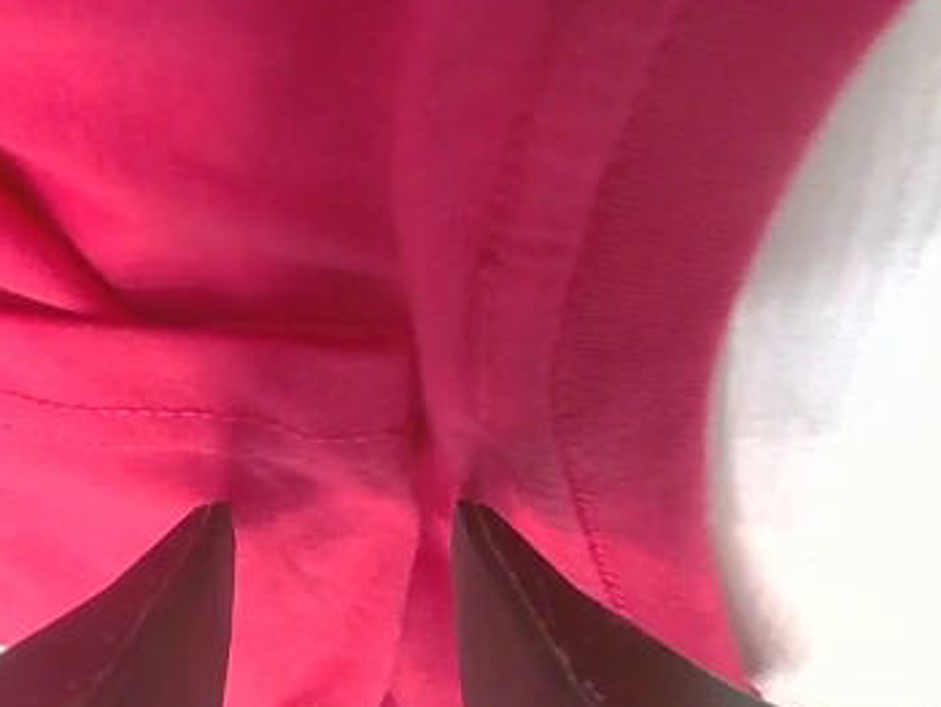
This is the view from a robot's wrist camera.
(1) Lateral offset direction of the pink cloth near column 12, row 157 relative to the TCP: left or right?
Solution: left
